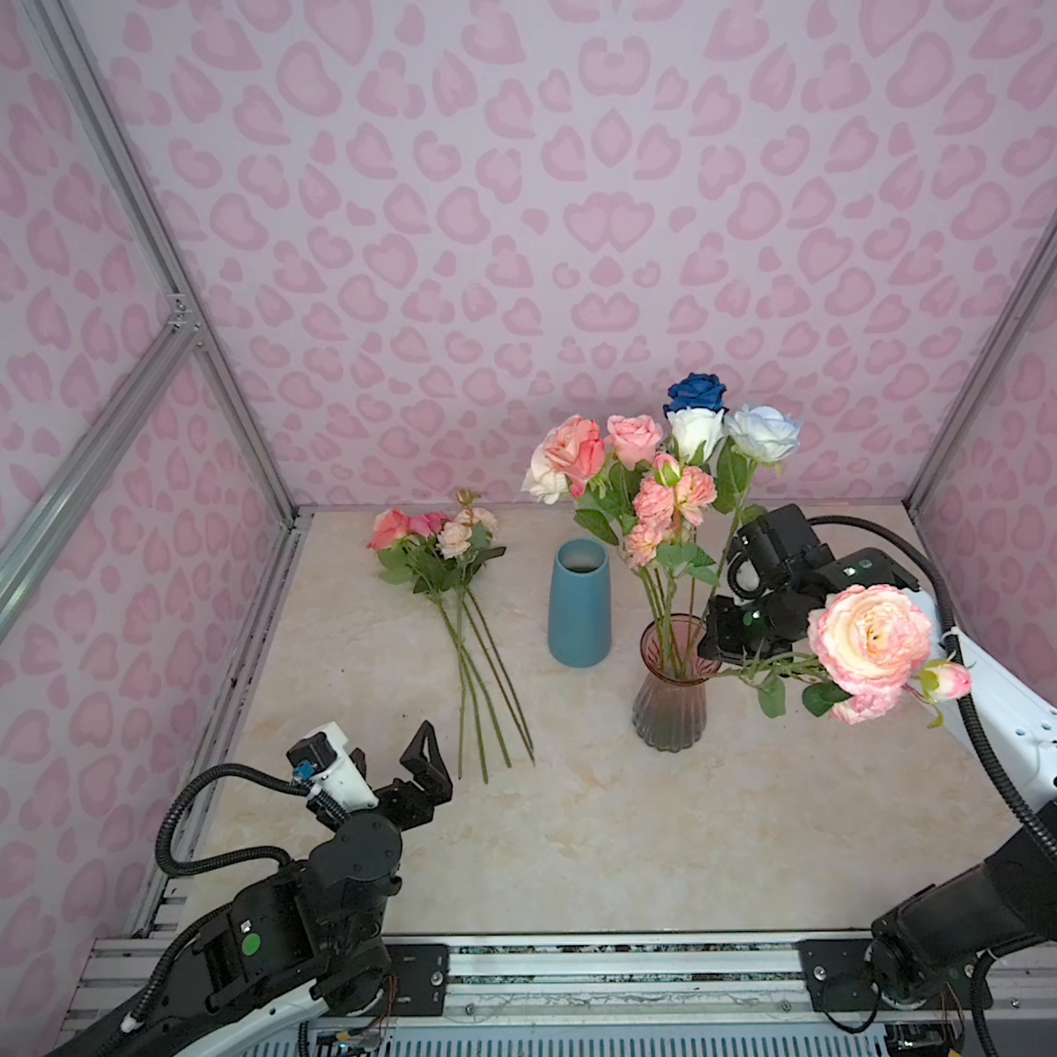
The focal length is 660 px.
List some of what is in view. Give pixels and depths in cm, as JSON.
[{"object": "teal ceramic vase", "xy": [580, 609], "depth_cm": 93.3}, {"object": "aluminium base rail", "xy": [431, 995], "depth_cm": 73.5}]
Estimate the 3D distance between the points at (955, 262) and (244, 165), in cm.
95.5
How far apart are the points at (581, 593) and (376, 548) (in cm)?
38.8
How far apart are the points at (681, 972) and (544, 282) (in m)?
0.916
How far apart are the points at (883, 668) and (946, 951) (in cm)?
35.3
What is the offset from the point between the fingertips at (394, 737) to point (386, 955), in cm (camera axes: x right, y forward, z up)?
1.2, -7.6, -19.9
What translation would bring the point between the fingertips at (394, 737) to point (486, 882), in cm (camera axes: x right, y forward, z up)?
9.3, 8.5, -20.3
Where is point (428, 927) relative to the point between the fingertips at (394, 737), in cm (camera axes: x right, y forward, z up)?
2.6, 5.7, -24.4
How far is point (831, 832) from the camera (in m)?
0.857
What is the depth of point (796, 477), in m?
1.220
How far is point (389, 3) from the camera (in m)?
0.722
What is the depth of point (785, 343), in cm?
102.1
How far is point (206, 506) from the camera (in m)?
1.034
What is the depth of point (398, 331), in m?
1.002
